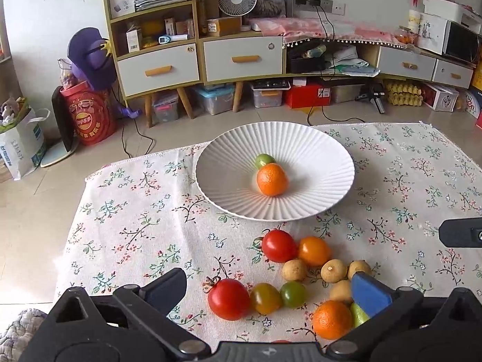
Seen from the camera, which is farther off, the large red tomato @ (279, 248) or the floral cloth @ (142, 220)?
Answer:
The floral cloth is the more distant one.
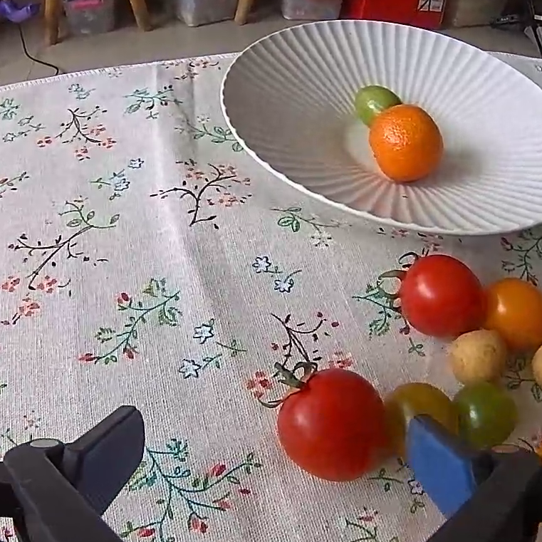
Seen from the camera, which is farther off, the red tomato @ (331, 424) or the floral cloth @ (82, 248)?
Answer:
The floral cloth is the more distant one.
